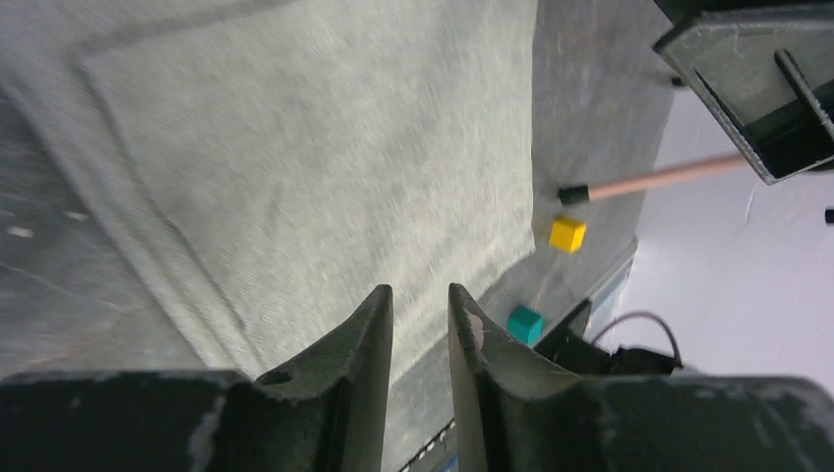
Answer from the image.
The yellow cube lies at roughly 41.6cm from the camera.
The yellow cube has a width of 3.2cm.
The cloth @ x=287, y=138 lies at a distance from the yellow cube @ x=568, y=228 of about 31.4cm.
